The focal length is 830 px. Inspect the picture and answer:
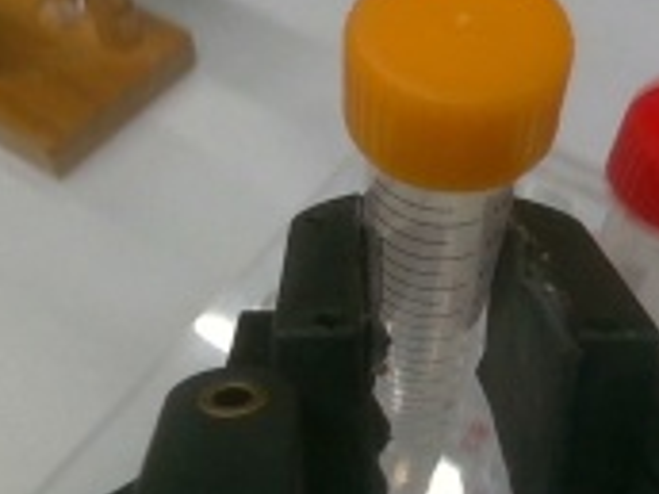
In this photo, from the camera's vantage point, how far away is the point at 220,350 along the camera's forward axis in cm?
22.4

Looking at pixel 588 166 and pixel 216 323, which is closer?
pixel 216 323

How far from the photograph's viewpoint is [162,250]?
9.64 inches

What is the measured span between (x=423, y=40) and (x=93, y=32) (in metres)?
0.241

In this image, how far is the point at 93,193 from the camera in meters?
0.258

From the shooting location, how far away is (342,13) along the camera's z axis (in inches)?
12.34

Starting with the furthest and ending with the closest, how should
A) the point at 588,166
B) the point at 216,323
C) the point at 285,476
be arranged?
the point at 588,166
the point at 216,323
the point at 285,476

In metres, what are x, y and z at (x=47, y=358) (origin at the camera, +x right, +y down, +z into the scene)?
(-0.075, 0.029, 0.223)

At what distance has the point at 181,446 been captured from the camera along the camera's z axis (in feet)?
0.215

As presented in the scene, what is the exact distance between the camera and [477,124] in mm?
62

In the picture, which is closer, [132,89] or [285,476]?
[285,476]

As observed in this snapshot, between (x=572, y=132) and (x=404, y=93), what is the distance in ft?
0.751

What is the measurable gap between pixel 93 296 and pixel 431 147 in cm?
18.7

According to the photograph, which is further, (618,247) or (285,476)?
(618,247)

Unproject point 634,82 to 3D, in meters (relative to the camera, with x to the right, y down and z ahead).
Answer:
(0.108, -0.059, 0.291)

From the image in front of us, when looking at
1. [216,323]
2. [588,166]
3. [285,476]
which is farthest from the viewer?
[588,166]

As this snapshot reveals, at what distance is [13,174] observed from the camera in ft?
0.860

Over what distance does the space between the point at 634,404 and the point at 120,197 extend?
0.207m

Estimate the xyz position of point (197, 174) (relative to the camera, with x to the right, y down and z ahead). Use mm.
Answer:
(-42, -23, 263)

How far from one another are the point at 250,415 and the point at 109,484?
0.147 metres

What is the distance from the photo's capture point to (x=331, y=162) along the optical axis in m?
0.267

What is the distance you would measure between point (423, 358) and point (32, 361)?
0.154 metres

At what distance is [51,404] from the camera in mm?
215
